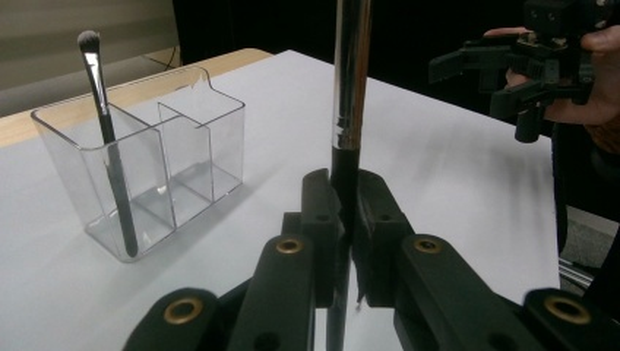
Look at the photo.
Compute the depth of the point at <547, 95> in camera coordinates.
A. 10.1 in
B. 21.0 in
A.
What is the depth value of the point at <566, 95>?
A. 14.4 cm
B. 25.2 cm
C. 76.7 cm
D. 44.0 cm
B.
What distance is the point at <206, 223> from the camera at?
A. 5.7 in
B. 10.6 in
B.
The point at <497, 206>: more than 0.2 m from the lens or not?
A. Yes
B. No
A.
